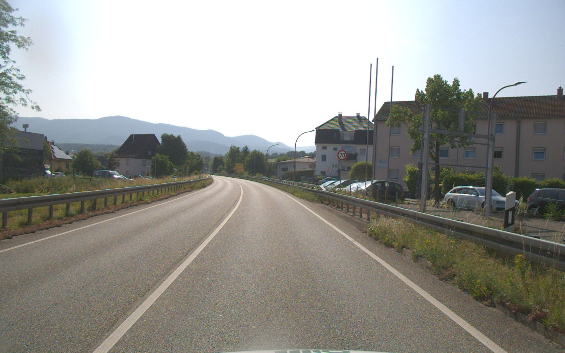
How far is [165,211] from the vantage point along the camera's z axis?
19.9 metres

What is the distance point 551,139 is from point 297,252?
49.2m

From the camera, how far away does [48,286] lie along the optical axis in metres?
6.44

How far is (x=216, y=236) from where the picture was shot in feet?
38.0

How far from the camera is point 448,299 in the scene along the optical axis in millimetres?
5948

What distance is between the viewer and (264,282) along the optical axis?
674 cm

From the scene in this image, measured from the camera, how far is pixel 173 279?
6929mm

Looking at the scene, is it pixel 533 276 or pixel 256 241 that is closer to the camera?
pixel 533 276

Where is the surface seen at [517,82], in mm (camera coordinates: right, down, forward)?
(12341, -4656, 25468)

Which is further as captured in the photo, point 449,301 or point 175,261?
point 175,261

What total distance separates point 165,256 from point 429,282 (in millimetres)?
4744

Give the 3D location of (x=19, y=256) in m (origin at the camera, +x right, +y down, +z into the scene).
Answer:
(-4.89, 1.45, 8.68)

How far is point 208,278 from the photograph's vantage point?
7.02 m

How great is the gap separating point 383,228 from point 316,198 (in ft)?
55.8

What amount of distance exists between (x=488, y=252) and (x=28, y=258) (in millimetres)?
7838

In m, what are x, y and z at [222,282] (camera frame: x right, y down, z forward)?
(-0.92, 1.47, 6.71)

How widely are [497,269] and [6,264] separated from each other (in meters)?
7.80

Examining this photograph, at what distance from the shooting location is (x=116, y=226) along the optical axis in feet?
44.9

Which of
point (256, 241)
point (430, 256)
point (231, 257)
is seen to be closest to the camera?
point (430, 256)

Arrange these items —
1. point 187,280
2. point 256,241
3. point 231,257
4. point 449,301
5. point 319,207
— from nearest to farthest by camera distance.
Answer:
1. point 449,301
2. point 187,280
3. point 231,257
4. point 256,241
5. point 319,207

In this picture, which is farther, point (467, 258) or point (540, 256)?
point (467, 258)

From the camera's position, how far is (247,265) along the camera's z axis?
8048 millimetres

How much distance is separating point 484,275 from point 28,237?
10082 mm
